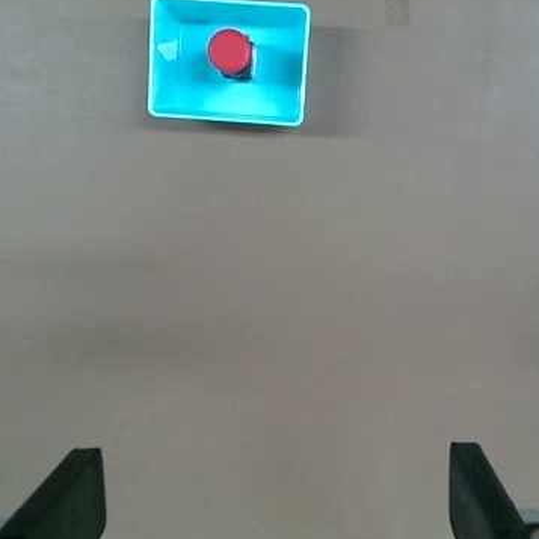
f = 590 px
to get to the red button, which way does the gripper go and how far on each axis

Move 0.069 m to the left, 0.200 m up and 0.382 m forward.

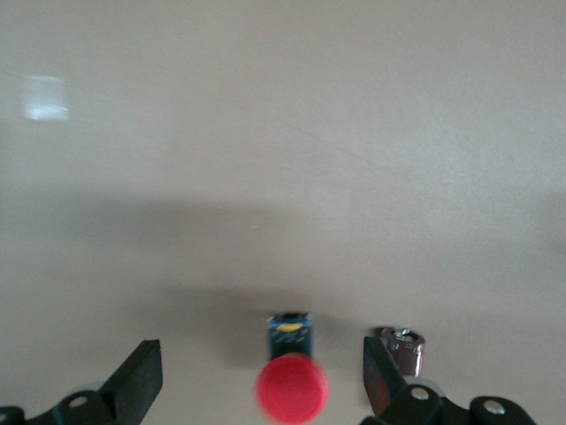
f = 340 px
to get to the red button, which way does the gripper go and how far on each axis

Move 0.014 m to the right, 0.037 m down and 0.025 m forward.

